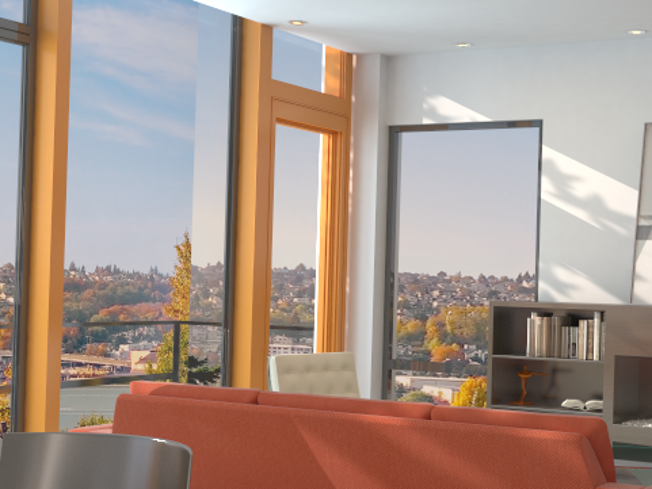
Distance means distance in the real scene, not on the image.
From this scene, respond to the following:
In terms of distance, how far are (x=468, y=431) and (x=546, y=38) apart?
216 inches

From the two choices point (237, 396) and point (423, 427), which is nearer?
point (423, 427)

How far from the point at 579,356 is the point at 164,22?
367 centimetres

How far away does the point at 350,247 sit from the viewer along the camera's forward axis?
1004 centimetres

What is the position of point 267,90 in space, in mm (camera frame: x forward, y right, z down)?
(9004, -421, -1141)

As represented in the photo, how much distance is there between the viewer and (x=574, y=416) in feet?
13.1

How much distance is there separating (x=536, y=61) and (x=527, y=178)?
35.7 inches

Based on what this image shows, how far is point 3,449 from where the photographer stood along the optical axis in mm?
2455

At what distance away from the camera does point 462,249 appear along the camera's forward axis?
31.6 ft

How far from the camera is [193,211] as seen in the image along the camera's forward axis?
8.62 m

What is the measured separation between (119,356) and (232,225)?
143cm

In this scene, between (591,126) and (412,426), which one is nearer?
(412,426)

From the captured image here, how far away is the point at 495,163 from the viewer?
9500 millimetres

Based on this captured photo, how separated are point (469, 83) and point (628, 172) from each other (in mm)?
1540

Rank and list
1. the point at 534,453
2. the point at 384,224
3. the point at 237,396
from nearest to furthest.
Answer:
the point at 534,453 → the point at 237,396 → the point at 384,224

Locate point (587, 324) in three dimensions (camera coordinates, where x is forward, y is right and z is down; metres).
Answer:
(8.27, 1.83, 0.56)

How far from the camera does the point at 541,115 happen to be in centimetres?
921

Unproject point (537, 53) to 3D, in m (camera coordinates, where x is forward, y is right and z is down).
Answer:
(9.25, 1.64, -1.49)

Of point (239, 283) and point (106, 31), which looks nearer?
point (106, 31)

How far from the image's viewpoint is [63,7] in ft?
24.0

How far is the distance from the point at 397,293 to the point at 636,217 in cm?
228

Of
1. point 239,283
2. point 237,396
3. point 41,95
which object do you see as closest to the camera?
point 237,396

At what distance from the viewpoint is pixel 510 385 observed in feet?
29.1
